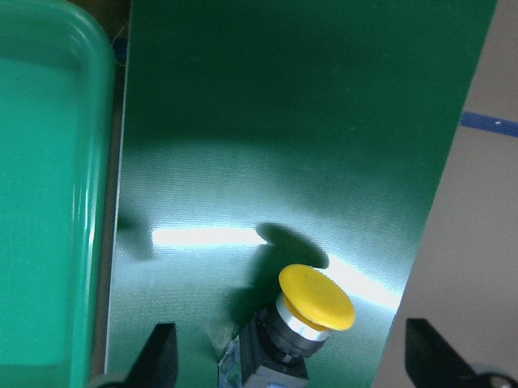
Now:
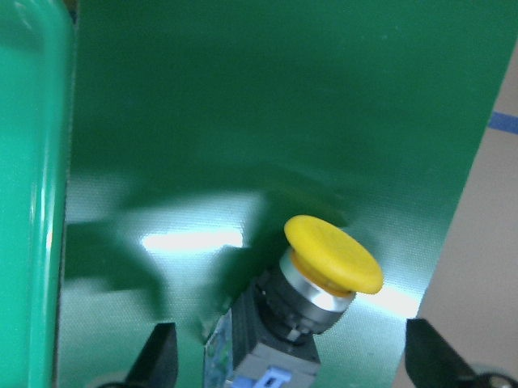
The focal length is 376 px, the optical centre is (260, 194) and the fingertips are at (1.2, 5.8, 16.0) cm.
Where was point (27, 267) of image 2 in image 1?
[70, 255]
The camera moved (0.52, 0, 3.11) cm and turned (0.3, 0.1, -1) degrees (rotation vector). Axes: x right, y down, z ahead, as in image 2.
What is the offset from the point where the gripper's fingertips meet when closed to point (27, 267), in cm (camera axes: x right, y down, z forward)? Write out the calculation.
Same point in image 1: (70, 255)
Lens distortion: small
Without the rotation = (70, 255) rotated by (-0.3, -0.1, 1) degrees = (68, 254)
Shift in x = 68 − 27 = 41 px
Pixels from centre = 68 − 260 = -192 px
Depth = (focal length × move right − pixels from centre × move ahead) / shift = (376 × 0.52 − (-192) × 3.11) / 41 = (195.52 − (-597.12)) / 41 = 792.64 / 41 = 19.3 cm
Right of the camera = (x − centre x) × depth / focal length = (27 − 260) × 19.3 / 376 = -12.0 cm
Down from the camera = (y − centre y) × depth / focal length = (267 − 194) × 19.3 / 376 = 3.7 cm
From the fingertips = (right, down, depth) − fingertips = (-12.0, 3.7, 19.3) − (1.2, 5.8, 16.0) = (-13.2, -2.1, 3.3) cm
Between the fingers? no
